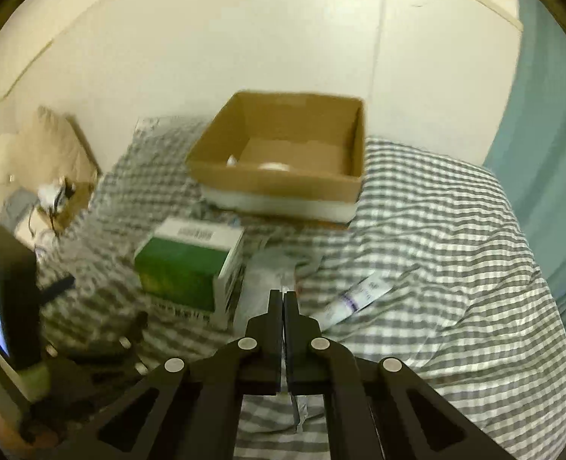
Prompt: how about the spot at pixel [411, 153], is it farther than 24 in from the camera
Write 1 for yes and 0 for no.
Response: 0

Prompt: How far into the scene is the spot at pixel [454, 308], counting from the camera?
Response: Somewhere near 8.8 in.

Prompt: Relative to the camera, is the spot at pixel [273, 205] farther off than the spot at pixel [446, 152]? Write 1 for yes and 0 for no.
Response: 0

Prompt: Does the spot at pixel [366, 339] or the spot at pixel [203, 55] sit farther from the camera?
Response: I'd go with the spot at pixel [203, 55].

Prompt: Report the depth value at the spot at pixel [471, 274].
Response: I'd say 9.9 in.

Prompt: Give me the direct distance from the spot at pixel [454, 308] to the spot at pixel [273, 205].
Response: Approximately 10.7 in.

